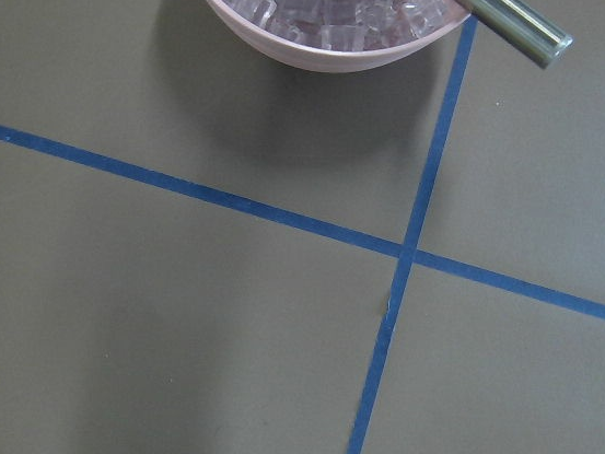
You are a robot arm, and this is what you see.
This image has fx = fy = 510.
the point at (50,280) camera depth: 33.7 centimetres
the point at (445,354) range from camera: 35.9 centimetres
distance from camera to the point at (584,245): 37.4 centimetres
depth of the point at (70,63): 34.8 centimetres
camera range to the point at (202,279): 34.6 centimetres
